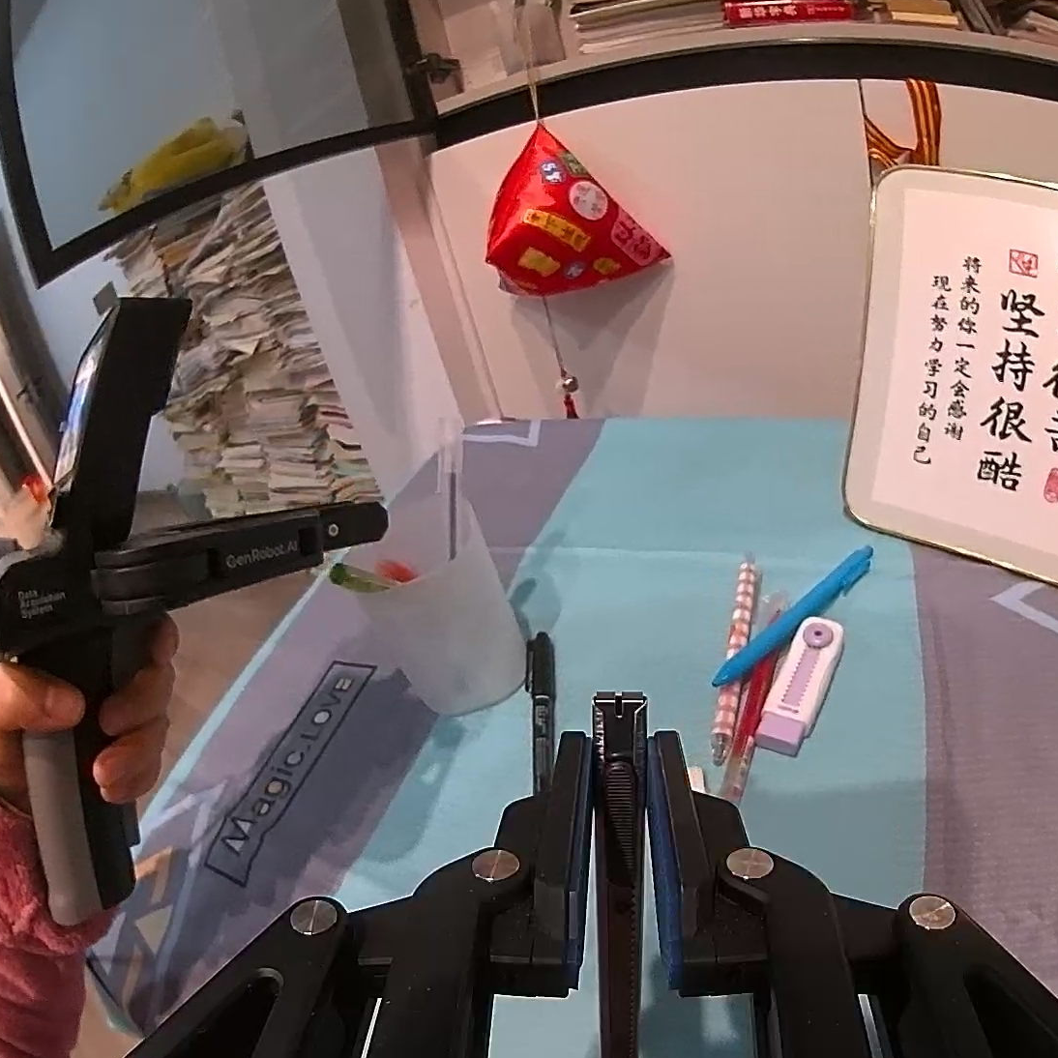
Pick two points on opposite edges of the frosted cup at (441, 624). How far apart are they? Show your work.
Actual span ≈ 11.7 cm
Endpoints: (394, 502), (475, 709)
Span in the image = √((475 - 394)² + (709 - 502)²) = 222 px
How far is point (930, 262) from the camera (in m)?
0.280
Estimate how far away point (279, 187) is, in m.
0.581
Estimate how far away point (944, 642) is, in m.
0.282
